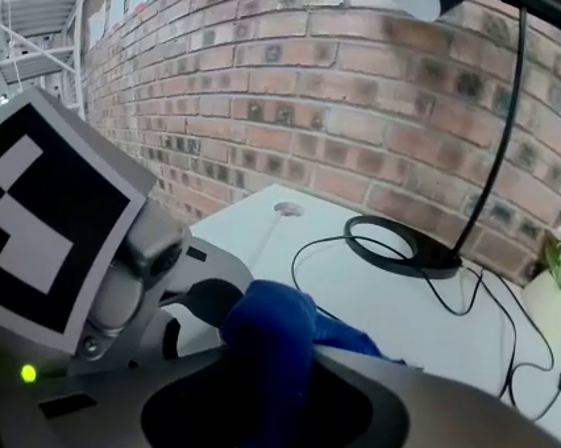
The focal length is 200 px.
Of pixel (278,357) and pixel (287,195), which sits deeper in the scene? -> That's pixel (287,195).
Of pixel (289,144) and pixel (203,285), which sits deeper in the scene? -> That's pixel (289,144).
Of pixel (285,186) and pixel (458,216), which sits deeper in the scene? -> That's pixel (285,186).
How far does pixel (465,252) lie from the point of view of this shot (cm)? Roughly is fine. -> Maybe 31 centimetres.
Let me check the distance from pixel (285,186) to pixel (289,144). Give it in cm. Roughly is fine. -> roughly 10 centimetres
